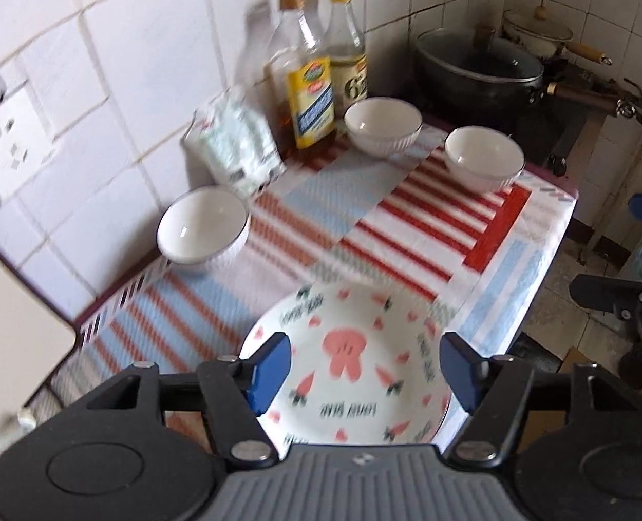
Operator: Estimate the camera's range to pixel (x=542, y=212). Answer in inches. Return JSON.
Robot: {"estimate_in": 19.4}
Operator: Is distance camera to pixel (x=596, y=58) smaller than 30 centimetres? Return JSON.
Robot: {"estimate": false}
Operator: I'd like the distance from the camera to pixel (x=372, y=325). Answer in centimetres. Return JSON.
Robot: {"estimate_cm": 38.7}
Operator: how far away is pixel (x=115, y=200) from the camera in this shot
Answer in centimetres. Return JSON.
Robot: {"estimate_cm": 43.1}
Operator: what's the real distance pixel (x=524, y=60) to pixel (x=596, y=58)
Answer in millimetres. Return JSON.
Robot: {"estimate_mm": 298}
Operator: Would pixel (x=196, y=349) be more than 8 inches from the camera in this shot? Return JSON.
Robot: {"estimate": true}
